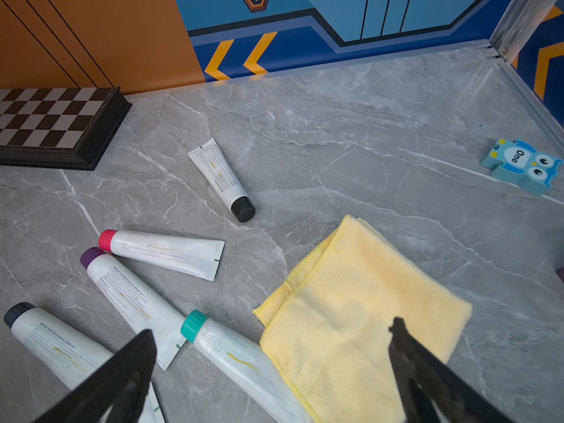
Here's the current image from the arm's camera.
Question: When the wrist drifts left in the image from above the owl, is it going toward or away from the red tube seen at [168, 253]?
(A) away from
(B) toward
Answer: B

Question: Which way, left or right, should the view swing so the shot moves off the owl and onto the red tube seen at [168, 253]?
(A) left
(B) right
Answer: A

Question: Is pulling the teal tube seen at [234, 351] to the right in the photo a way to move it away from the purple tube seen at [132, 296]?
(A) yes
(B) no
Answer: A

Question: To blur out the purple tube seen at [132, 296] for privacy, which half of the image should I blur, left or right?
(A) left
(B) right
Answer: A

